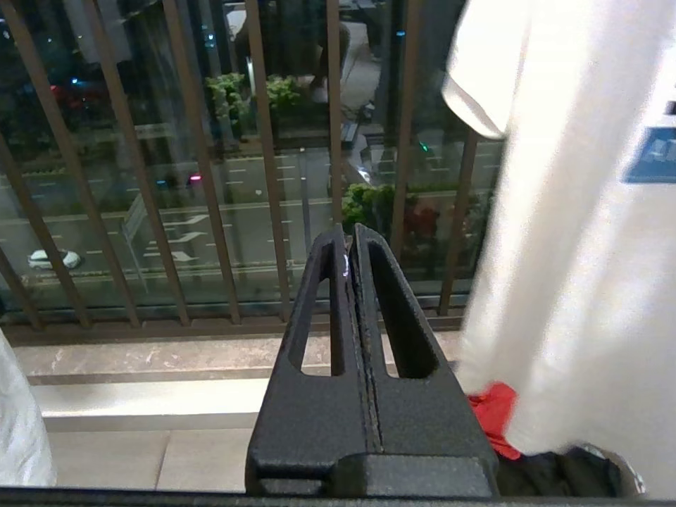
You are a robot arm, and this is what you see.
Query: Please tell me whether point <205, 97> or point <119, 248> is farther from the camera.
Result: point <119, 248>
Query: Can you tell me which is farther away, point <662, 93> or point <130, 257>?
Result: point <130, 257>
Query: Work out how far point <39, 360> is from the camera's viewpoint. I need it in centimeters.
Result: 111.2
Query: Estimate the camera's range to point <548, 176>. I need it in centimeters.
Result: 47.9
Query: Compute the depth of point <96, 429> in camera coordinates. I need it in centimeters.
Result: 124.9
Query: What is the Euclidean distance between point <96, 429> and point <119, 248>? I need it in centimeters.
Result: 59.0
